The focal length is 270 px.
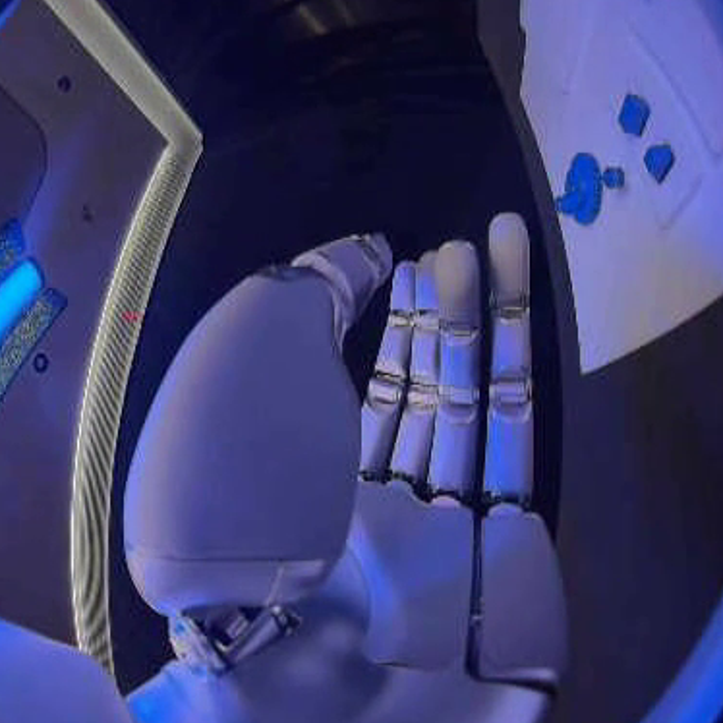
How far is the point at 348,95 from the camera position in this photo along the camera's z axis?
882 mm

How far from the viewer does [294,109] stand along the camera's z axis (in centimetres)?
99.4

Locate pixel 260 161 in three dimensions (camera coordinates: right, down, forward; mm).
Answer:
(-460, -738, 1012)

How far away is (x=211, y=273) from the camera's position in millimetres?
985

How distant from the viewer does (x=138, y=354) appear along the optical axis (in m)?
1.139

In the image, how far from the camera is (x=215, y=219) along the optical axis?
105.9 cm

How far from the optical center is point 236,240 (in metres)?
0.960

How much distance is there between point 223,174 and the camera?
1.117 meters

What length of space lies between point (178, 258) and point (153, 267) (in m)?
0.261

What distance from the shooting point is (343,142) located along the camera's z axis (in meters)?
0.845

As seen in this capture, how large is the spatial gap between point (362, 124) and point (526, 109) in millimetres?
723

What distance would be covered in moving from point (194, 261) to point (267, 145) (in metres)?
0.573

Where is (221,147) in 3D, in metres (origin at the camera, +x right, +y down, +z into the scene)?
(-0.814, -1.002, 1.198)

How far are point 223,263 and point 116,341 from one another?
82.3cm

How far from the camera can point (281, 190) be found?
91.5cm

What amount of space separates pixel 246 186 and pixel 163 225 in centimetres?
69.9

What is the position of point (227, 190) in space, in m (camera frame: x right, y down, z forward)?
(-0.652, -0.666, 1.068)

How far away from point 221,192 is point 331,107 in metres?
0.642
